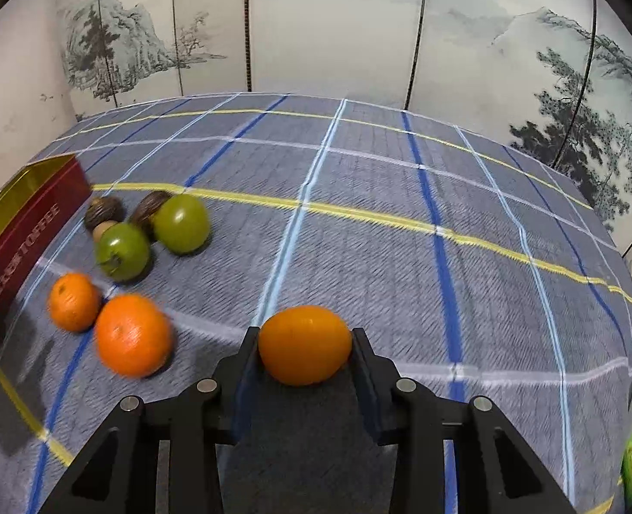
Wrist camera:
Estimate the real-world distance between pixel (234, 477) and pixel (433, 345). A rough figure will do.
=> It's about 117mm.
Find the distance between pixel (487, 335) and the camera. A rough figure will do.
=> I'd estimate 131mm.
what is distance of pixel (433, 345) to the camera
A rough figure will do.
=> 127mm.
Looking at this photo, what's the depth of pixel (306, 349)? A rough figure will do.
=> Pixel (306, 349) sits about 95mm away.
